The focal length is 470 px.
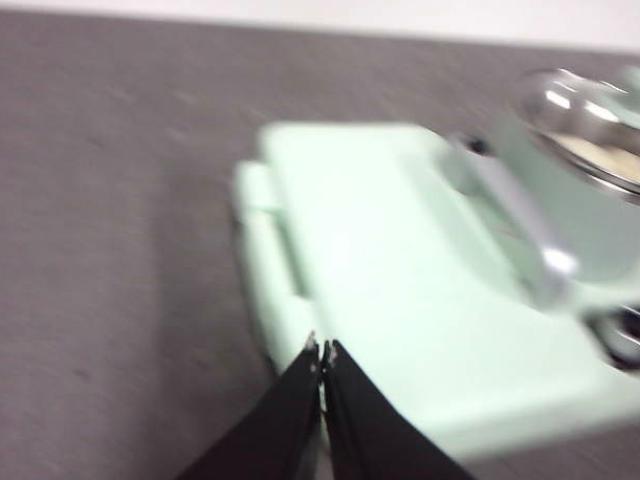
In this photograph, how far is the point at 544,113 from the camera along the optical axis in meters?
0.413

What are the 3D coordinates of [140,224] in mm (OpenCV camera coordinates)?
(-151, -13, 402)

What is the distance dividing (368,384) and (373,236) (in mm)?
223

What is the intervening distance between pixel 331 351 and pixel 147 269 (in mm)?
292

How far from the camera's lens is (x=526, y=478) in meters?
0.308

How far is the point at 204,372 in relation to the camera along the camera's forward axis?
32.3 cm

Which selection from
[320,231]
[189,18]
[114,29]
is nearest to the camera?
[320,231]

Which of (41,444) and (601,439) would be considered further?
(601,439)

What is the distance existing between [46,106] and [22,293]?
238 millimetres

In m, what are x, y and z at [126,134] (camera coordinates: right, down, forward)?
(-0.194, -0.106, 0.481)

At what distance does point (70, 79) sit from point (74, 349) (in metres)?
0.345

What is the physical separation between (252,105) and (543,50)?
1.930 feet

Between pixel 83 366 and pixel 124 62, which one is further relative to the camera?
pixel 124 62

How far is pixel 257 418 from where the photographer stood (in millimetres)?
84

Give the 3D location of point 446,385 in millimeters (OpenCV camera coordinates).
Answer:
(66, 76, 248)

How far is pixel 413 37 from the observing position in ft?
2.579

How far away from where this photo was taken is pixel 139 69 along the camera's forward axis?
56.8 centimetres

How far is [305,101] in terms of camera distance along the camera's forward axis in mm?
591

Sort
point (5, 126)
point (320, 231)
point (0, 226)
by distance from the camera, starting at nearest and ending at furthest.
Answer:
point (320, 231) → point (0, 226) → point (5, 126)

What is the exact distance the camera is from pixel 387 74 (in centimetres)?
67.8

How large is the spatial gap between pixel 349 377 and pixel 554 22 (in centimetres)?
97.2

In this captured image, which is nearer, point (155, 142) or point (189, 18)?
point (155, 142)

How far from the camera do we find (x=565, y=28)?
0.883 m
